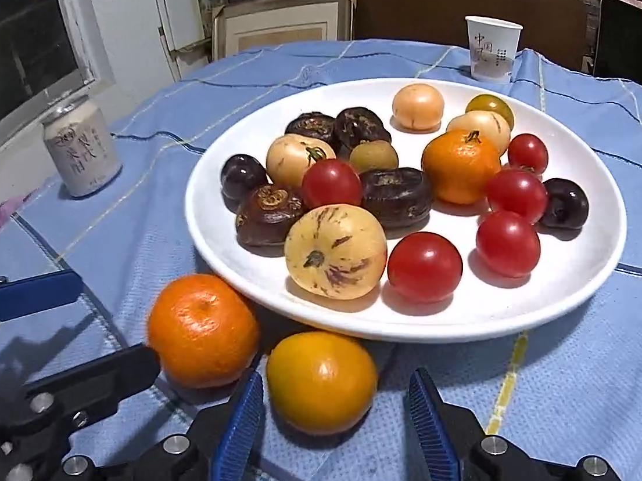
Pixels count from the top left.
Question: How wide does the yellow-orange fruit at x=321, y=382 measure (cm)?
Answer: I'd say 3.8 cm.

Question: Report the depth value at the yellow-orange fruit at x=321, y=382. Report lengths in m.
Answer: Depth: 0.110 m.

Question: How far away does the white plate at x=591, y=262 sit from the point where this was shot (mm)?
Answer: It's 134 mm away.

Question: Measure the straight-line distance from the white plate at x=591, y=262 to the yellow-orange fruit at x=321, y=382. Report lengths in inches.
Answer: Around 5.1 in.

